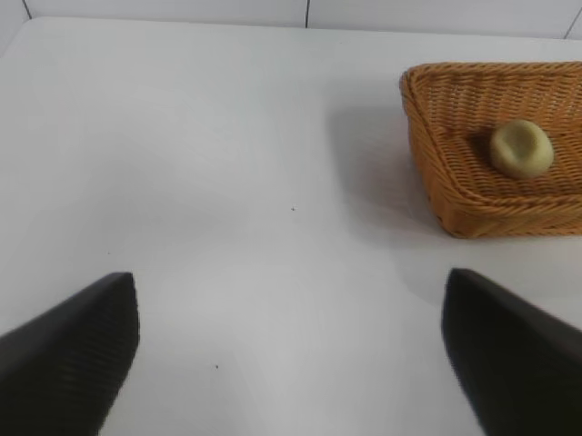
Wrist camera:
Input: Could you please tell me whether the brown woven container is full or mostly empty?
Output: It is mostly empty.
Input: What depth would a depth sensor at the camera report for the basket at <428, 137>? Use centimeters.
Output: 42.8 centimeters or so.
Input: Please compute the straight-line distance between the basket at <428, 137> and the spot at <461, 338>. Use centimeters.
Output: Looks like 33.8 centimeters.
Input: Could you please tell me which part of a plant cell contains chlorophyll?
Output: The chloroplasts
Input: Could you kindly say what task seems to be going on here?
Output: A gripper seems to be moving a pale round item into or out of a basket.
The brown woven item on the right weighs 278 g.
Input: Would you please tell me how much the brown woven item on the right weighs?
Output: 278 g
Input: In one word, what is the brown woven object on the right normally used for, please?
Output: Storage
